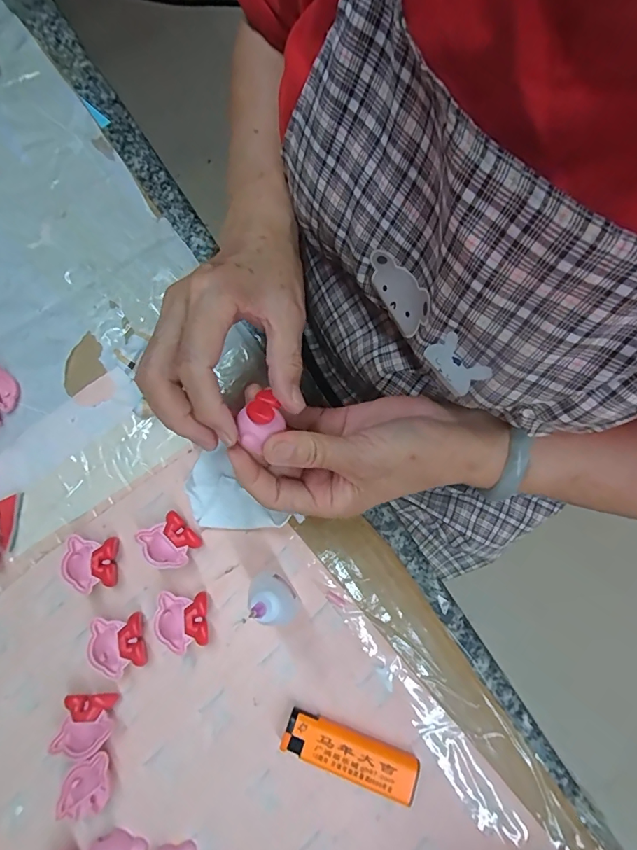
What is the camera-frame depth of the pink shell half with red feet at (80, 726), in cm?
27.0
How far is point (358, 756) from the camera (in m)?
0.255
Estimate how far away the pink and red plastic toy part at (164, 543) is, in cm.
29.5
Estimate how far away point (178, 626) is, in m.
0.273
